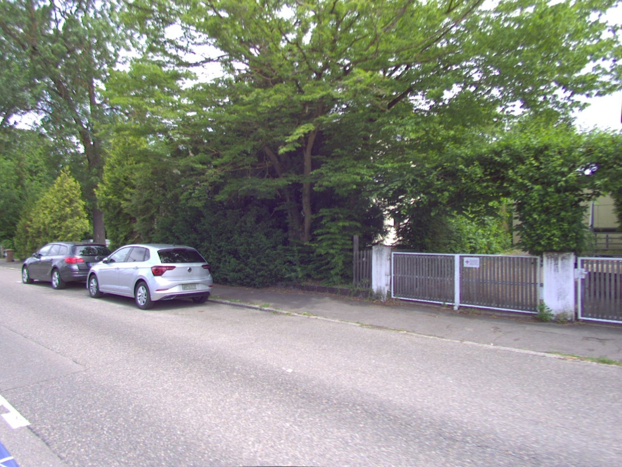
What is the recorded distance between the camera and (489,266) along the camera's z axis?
8049 millimetres

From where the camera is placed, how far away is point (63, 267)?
11349 millimetres

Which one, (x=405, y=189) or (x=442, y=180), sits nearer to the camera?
(x=442, y=180)

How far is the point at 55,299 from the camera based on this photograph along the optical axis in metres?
9.51

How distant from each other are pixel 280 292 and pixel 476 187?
5.59 m

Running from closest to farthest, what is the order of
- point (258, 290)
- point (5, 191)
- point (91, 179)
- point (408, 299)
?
1. point (408, 299)
2. point (258, 290)
3. point (91, 179)
4. point (5, 191)

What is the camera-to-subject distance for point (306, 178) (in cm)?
1081

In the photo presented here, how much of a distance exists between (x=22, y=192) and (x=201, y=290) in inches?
1377

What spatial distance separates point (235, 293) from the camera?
10549mm

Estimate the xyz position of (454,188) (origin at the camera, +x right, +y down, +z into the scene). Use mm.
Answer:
(2923, -885, 8210)

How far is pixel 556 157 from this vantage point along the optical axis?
7.41 metres

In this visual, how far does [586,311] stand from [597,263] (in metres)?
0.86

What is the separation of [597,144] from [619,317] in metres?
2.88

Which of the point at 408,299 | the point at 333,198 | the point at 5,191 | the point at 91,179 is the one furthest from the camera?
the point at 5,191

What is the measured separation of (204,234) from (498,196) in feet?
29.5

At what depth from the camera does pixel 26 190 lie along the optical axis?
111ft

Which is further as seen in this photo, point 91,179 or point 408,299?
point 91,179

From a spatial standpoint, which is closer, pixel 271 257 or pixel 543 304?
pixel 543 304

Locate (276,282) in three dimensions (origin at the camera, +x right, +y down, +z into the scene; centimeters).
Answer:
(-103, 143, 1152)

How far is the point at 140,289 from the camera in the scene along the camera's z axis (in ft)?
27.6

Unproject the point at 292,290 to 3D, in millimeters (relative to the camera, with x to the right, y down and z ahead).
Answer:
(-545, 1551, 10906)

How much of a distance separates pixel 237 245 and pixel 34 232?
20157 mm

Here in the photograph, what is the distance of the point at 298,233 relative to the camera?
12.4 metres
